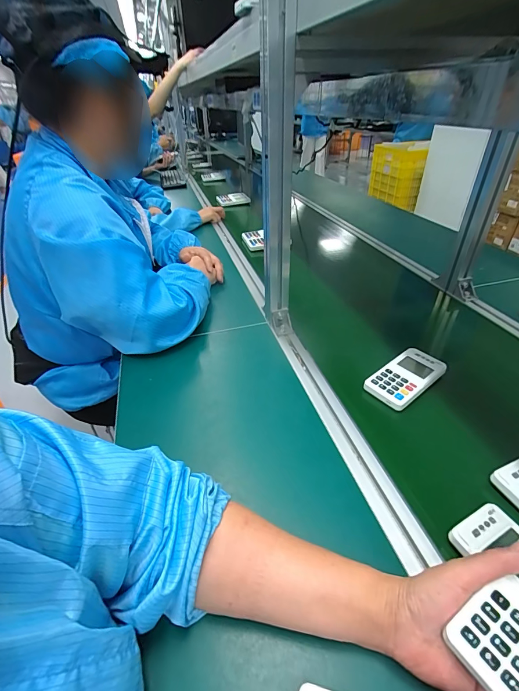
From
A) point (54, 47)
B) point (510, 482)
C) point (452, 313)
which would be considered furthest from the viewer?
point (452, 313)

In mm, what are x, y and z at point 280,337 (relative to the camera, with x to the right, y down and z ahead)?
(42, -18, 686)

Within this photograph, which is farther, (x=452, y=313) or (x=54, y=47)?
(x=452, y=313)

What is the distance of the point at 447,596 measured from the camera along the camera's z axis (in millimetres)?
265

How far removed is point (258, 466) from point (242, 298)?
47.0 cm

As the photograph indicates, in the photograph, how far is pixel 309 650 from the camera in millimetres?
297

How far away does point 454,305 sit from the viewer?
0.821 metres

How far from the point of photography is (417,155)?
2357mm

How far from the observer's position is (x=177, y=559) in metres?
0.279

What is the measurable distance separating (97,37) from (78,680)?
776 mm

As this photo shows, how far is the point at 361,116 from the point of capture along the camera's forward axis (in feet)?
2.017

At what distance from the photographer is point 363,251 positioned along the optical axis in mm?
1131

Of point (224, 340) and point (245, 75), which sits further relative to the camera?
point (245, 75)

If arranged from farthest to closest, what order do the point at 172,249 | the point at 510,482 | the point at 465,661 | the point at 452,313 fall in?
the point at 172,249, the point at 452,313, the point at 510,482, the point at 465,661

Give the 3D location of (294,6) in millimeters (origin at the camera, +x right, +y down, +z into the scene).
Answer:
(38, -380, 371)

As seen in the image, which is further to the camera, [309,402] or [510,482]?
[309,402]

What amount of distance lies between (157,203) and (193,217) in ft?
0.999

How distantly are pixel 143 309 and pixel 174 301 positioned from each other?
0.063 meters

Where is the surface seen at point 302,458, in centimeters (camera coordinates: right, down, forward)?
(5.7, 15.3, 45.1)

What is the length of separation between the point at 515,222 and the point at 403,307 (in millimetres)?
1658

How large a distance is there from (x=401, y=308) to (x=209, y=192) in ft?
5.637

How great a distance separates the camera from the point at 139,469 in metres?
0.296

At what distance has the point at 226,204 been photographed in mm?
1661
